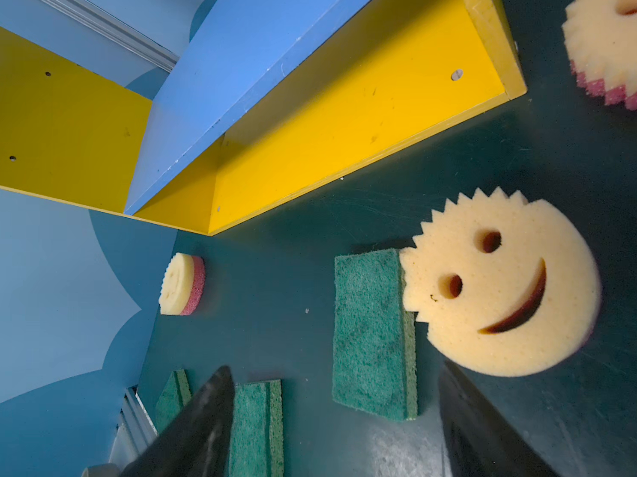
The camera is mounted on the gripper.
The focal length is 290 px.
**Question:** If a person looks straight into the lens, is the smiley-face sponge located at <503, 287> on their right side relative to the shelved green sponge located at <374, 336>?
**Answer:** No

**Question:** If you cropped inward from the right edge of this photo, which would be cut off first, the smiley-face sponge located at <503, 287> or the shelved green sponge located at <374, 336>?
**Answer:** The smiley-face sponge

